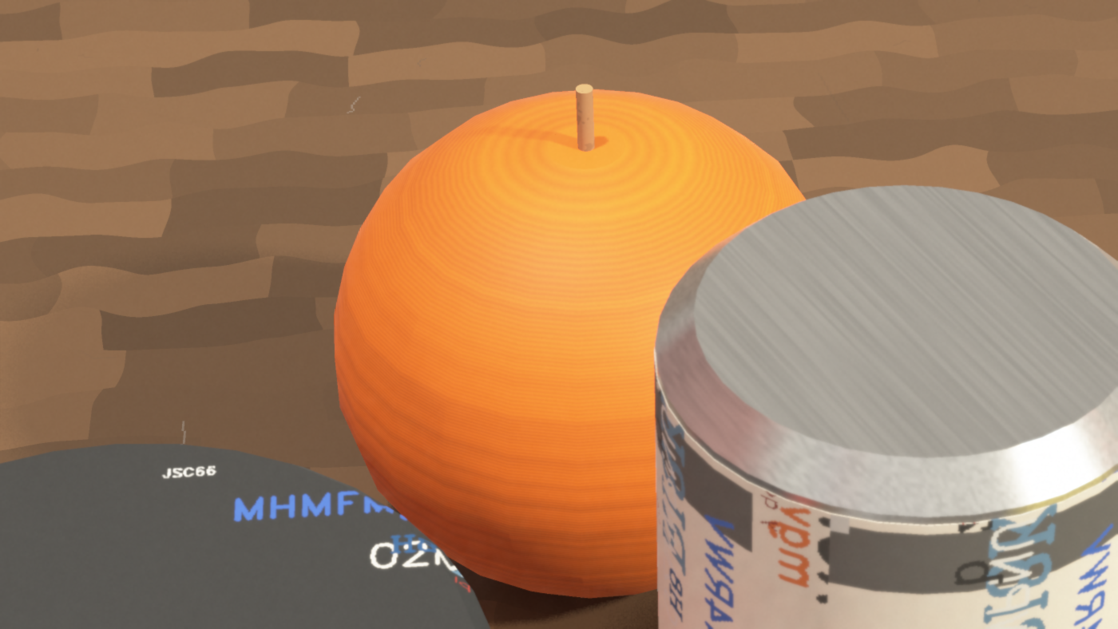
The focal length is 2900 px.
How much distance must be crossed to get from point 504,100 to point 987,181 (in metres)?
0.10

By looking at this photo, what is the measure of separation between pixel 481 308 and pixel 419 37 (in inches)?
7.26

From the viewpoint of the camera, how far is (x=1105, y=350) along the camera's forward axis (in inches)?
11.40

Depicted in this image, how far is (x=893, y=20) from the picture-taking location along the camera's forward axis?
58.8 cm

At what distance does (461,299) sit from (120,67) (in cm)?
19.0

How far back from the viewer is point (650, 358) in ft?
1.35

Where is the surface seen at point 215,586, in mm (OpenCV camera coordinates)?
(-36, 28, 303)

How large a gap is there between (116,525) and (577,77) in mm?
278

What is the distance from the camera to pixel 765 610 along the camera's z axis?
0.29 metres

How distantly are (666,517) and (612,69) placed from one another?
0.927 feet

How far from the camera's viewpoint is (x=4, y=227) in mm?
541

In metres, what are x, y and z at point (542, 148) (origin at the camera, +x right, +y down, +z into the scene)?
(-0.002, -0.024, 0.427)

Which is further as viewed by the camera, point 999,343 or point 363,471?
point 363,471

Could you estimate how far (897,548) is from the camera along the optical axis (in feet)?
0.92

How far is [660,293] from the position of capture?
16.21 inches

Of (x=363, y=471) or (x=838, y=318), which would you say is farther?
(x=363, y=471)

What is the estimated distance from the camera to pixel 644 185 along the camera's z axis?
421 millimetres

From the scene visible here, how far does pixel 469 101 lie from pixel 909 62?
88 mm

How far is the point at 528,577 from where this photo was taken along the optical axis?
17.04 inches

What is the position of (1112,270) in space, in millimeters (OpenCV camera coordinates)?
(57, -5, 300)
